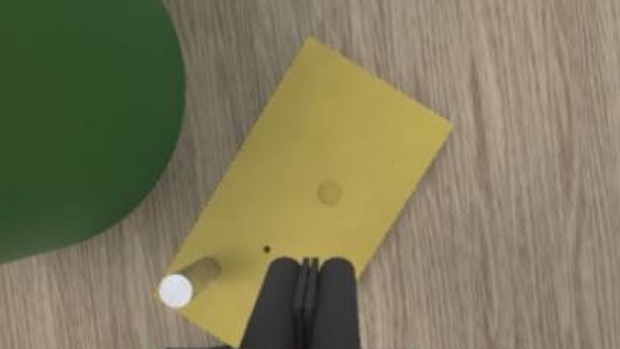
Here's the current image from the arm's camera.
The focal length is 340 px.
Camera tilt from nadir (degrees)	6°
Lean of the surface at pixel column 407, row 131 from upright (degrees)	90°
